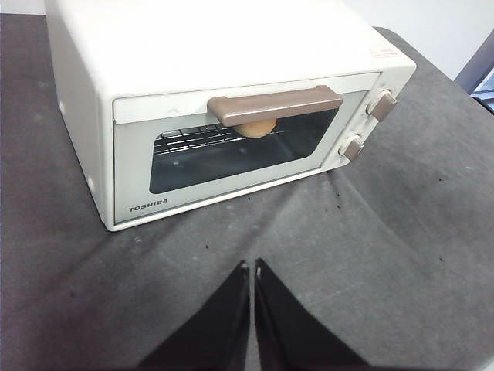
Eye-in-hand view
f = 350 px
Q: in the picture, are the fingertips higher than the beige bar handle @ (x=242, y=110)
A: no
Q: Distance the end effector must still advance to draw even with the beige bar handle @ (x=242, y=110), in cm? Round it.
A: 17
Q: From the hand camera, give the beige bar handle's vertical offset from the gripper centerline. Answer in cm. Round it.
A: up: 3
